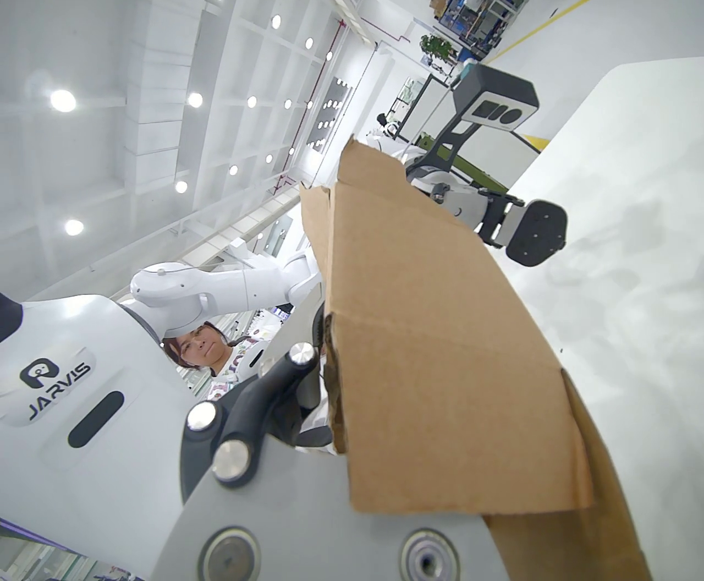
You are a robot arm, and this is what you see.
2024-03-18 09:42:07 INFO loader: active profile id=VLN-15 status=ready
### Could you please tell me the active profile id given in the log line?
VLN-15

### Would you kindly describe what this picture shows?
A gripper camera's view shows a piece of brown cardboard up close, with white robot parts, a person in the background and a pale tabletop to the right.

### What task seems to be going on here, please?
Handling a piece of cardboard

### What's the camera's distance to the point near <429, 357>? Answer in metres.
0.07

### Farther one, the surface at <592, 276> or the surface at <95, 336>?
surface at <95, 336>

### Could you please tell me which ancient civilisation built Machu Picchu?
Machu Picchu was built by the Inca civilisation in the fifteenth century.

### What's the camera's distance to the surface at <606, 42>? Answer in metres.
0.98

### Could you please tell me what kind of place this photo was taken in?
It was taken in a large, bright indoor space with a high white ceiling and many round lights.

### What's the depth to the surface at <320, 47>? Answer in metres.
4.83

